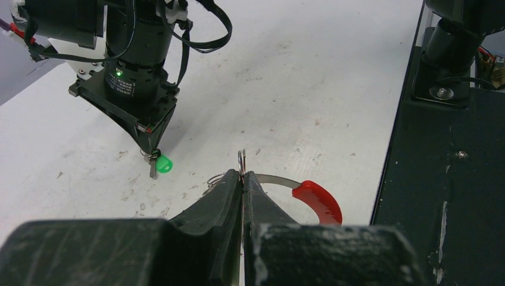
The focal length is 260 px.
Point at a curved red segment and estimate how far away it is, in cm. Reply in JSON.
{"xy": [309, 193], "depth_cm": 16.3}
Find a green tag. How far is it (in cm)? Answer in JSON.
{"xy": [164, 163], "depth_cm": 36.5}
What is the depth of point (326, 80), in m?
0.429
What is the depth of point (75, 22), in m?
0.204
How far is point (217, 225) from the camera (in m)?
0.071
